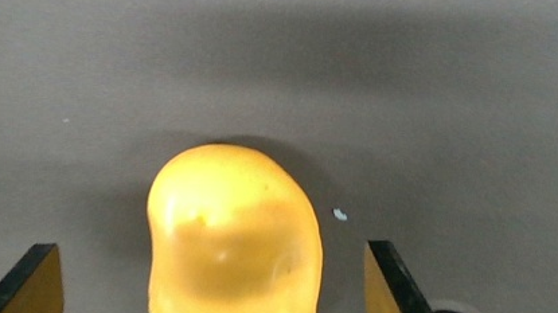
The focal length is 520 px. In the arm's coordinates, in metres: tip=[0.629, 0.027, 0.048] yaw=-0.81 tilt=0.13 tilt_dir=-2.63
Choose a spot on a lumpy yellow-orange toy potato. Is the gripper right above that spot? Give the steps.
Lumpy yellow-orange toy potato: at (235, 241)
Where the gripper would land: (215, 271)
Error right in the image ≈ 0.007 m
Error up in the image ≈ 0.010 m
Image right, in the arm's axes = (cos(yaw), sin(yaw)) = (cos(-0.81), sin(-0.81)) = (0.689, -0.724)
Image up, in the arm's axes = (-sin(yaw), cos(yaw)) = (0.724, 0.689)
Move = error right * image right + error up * image up = 0.007 * (0.689, -0.724) + 0.010 * (0.724, 0.689) = (0.012, 0.002) m
Target = tip + move = (0.629, 0.027) + (0.012, 0.002) = (0.641, 0.029) m
Distance to move = sqrt(0.012^2 + 0.002^2) = 0.012 m
Lined up (within 0.02 m)? 0.012 < 0.02, so yes
